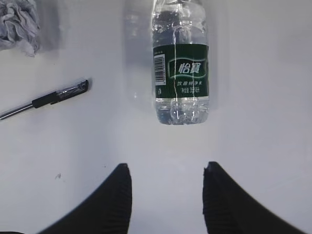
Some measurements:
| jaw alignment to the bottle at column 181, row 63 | Right by 17 millimetres, up by 15 millimetres |
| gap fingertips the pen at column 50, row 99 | 234 millimetres |
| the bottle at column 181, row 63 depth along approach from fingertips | 158 millimetres |
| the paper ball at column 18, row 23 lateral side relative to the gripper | Left |
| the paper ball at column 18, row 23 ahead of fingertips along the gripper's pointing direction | 189 millimetres |
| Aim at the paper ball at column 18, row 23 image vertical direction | Up |
